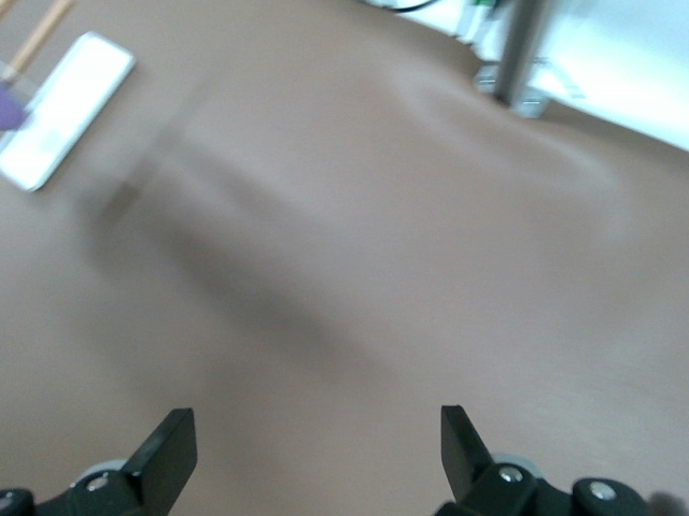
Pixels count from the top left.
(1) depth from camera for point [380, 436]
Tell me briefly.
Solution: 43.4 centimeters from the camera.
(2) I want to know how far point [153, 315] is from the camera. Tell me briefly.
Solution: Somewhere near 51.3 centimeters.
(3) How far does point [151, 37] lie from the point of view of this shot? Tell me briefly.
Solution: 61.9 centimeters.
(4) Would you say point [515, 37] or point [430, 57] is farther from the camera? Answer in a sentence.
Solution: The more distant is point [430, 57].
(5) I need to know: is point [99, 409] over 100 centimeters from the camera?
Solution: No
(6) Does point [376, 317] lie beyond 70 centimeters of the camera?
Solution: No
